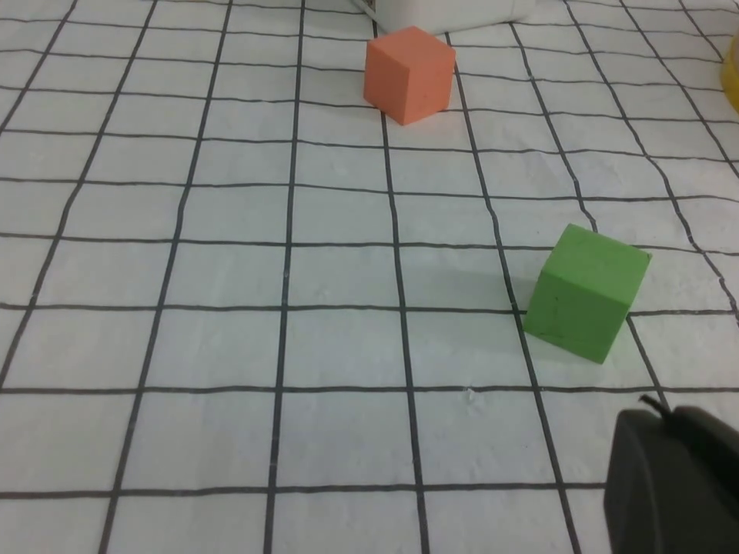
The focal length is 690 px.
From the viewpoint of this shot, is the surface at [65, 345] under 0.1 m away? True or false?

false

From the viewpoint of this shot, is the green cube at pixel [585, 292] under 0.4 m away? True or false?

true

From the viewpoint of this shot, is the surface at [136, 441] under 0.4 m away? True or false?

true

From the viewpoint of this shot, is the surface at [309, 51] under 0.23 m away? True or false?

false

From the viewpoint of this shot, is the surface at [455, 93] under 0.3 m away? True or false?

false

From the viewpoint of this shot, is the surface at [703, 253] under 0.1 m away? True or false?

false

